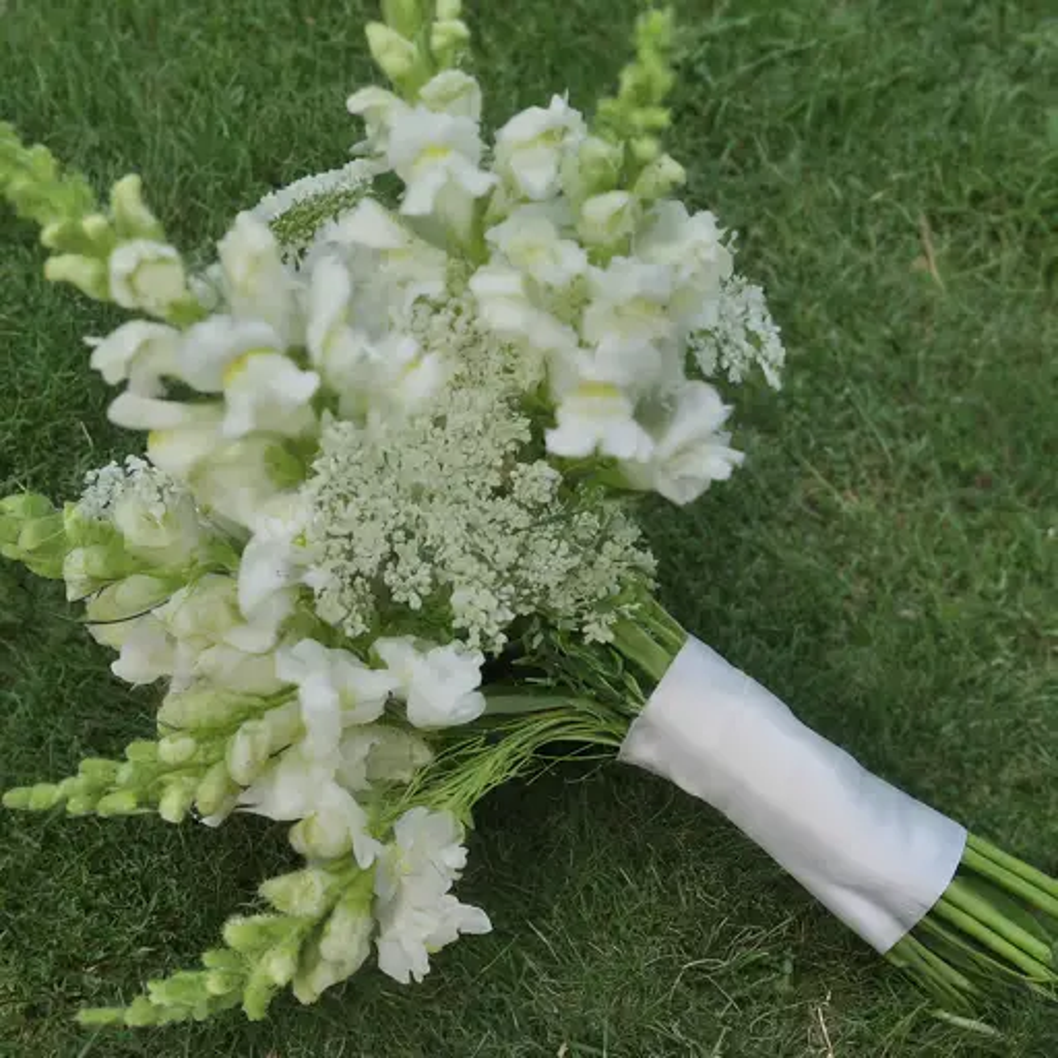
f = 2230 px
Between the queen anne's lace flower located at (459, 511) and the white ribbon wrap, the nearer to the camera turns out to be the queen anne's lace flower.
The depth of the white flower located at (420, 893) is 64.1 cm.
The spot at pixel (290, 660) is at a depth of 60.1 cm.
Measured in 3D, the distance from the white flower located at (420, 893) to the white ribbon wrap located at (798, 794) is 13.4 cm.
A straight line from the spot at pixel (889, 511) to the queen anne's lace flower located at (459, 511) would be 28.4 cm long.
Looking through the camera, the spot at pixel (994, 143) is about 89.5 cm away.
